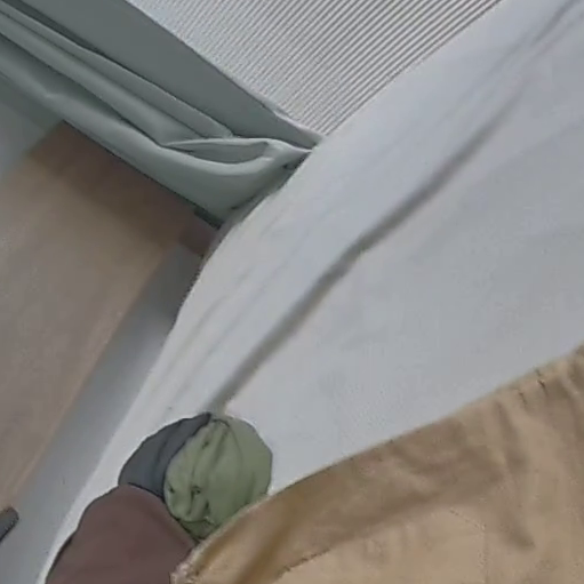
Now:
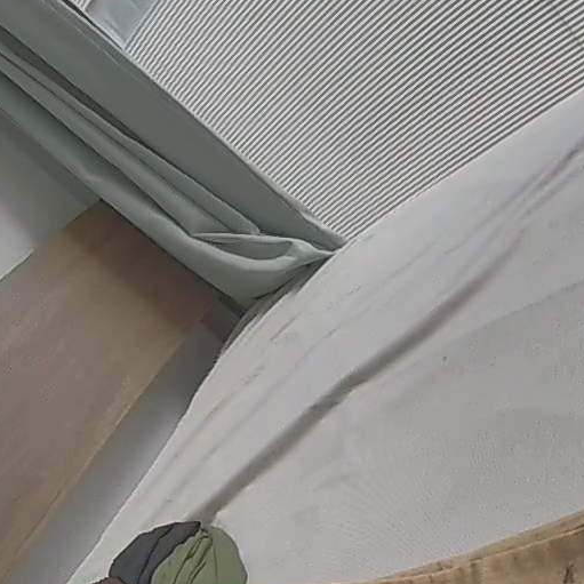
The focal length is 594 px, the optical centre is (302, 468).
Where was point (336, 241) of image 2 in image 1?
[313, 138]
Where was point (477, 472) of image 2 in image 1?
[527, 293]
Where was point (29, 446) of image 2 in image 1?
[14, 376]
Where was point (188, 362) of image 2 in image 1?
[169, 279]
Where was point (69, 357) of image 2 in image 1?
[46, 282]
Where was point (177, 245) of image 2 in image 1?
[148, 157]
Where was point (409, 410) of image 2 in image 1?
[433, 258]
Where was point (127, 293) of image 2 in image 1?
[100, 213]
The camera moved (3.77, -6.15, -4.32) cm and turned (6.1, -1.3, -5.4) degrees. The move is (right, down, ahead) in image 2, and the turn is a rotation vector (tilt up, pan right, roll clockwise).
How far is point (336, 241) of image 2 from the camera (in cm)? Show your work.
In image 1: (313, 138)
Lens distortion: too large to triangulate
Depth ≈ 127.7 cm
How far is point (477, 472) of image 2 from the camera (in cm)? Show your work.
In image 1: (527, 293)
Lens distortion: too large to triangulate
Depth ≈ 40.5 cm
